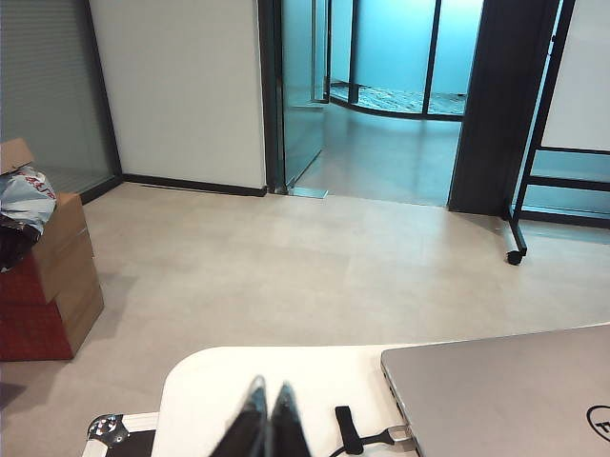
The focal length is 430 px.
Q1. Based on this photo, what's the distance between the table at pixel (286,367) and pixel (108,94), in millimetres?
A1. The distance is about 2553 millimetres.

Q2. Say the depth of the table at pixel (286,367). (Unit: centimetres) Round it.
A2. The depth is 43 centimetres.

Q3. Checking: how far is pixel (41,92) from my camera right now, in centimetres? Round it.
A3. Somewhere near 209 centimetres.

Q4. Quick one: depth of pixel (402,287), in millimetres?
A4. 1730 millimetres, roughly.

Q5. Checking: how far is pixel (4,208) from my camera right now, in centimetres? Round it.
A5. Somewhere near 111 centimetres.

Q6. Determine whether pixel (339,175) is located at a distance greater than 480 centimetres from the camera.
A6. no

